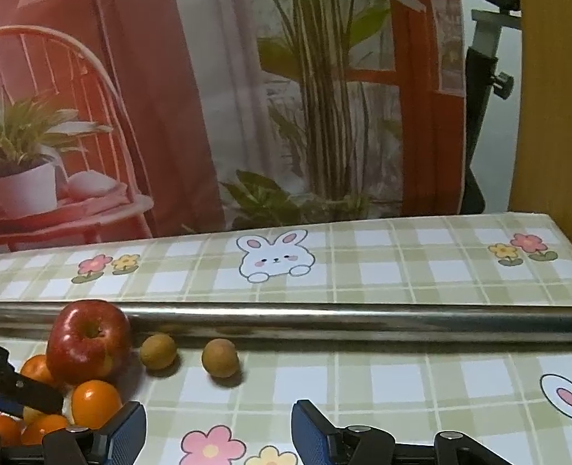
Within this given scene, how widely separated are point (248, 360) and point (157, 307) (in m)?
0.085

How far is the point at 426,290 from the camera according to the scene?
349mm

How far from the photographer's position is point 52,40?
1.679 ft

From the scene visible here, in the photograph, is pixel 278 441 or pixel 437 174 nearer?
pixel 278 441

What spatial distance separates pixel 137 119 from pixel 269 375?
46.4 cm

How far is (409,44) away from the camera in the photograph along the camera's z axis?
55.0 centimetres

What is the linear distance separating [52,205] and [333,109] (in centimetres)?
48.9

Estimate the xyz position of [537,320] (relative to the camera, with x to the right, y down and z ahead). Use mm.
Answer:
(190, 55, 270)

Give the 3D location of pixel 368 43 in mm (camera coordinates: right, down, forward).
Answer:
(122, -269, 549)

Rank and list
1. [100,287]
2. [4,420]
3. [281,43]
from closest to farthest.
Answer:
[4,420] < [100,287] < [281,43]

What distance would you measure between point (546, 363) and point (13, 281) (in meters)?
0.557

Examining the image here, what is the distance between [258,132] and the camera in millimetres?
618

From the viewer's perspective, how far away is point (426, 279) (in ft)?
1.187

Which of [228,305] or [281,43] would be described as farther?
[281,43]

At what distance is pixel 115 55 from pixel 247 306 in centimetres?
44.5

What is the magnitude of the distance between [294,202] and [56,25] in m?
0.462

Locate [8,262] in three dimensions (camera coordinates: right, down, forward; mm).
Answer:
(-370, 28, 478)

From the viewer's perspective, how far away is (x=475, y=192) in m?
0.960

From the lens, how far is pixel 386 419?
0.243 meters

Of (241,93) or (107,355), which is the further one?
(241,93)

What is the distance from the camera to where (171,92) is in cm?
58.0

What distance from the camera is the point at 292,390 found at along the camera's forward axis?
270 mm

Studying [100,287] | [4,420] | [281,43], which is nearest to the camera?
[4,420]
